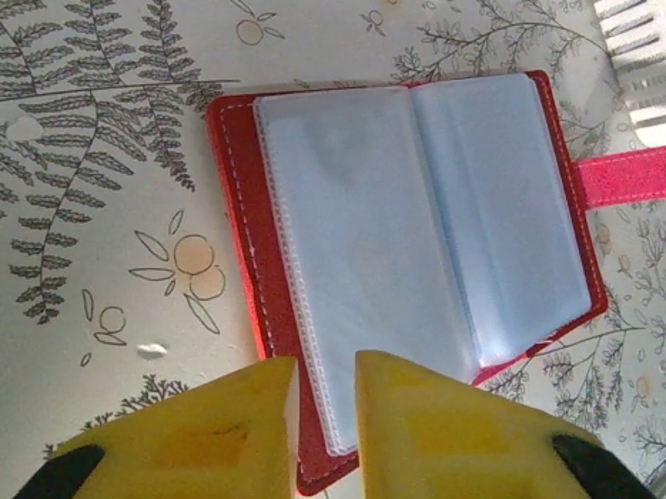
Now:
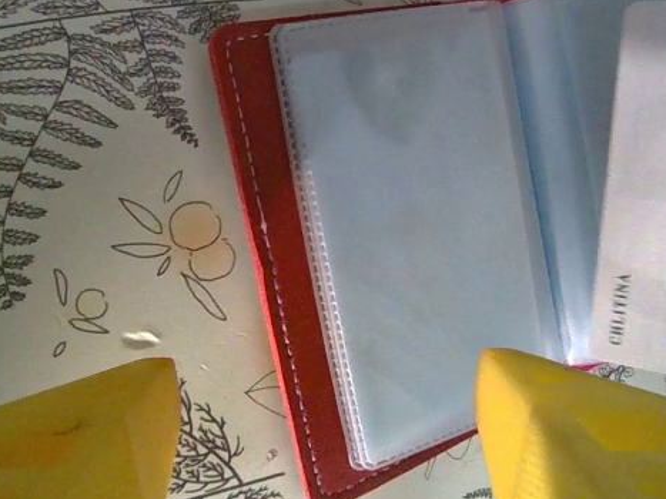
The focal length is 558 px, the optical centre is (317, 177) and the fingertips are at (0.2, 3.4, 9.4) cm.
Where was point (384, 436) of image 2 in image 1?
[351, 425]
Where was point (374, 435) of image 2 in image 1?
[343, 423]
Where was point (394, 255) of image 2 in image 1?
[349, 274]
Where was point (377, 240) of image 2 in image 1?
[336, 261]
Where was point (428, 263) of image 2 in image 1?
[375, 280]
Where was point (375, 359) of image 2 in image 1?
[340, 358]
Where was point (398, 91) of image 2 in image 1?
[345, 149]
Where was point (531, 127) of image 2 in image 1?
[437, 179]
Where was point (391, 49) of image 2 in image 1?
[338, 117]
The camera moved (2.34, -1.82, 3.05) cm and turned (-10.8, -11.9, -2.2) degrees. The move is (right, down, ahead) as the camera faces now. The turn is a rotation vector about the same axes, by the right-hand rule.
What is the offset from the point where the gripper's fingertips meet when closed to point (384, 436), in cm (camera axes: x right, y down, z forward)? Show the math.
Match in image 1: (351, 425)
Lens distortion: small
Corrected for the turn = (351, 425) rotated by (10.8, 11.9, 2.2) degrees = (457, 316)
Parallax in y = 316 - 436 = -120 px
Pixels from centre = 316 - 177 = 139 px
Depth = (focal length * move down - pixels from centre * move ahead) / parallax = (558 * (-1.82) - 139 * 3.05) / (-120) = (-1015.56 - 423.95) / (-120) = -1439.51 / (-120) = 12.0 cm
Right of the camera = (x - centre x) * depth / focal length = (384 - 317) * 12.0 / 558 = 1.4 cm
Down from the camera = (y - centre y) * depth / focal length = (436 - 177) * 12.0 / 558 = 5.6 cm
Offset = (right, down, depth) - fingertips = (1.4, 5.6, 12.0) - (0.2, 3.4, 9.4) = (1.2, 2.2, 2.6) cm
Would closing now pinch that exact spot? no
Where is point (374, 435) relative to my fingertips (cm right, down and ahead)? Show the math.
Match in image 1: (343, 423)
Lens distortion: small
Corrected for the turn = (343, 423) rotated by (10.8, 11.9, 2.2) degrees = (450, 314)
Parallax in y = 314 - 435 = -121 px
Pixels from centre = 314 - 177 = 137 px
Depth = (focal length * move down - pixels from centre * move ahead) / parallax = (558 * (-1.82) - 137 * 3.05) / (-121) = (-1015.56 - 417.85) / (-121) = -1433.41 / (-121) = 11.8 cm
Right of the camera = (x - centre x) * depth / focal length = (374 - 317) * 11.8 / 558 = 1.2 cm
Down from the camera = (y - centre y) * depth / focal length = (435 - 177) * 11.8 / 558 = 5.5 cm
Offset = (right, down, depth) - fingertips = (1.2, 5.5, 11.8) - (0.2, 3.4, 9.4) = (1.0, 2.1, 2.4) cm
Would closing now pinch that exact spot? no
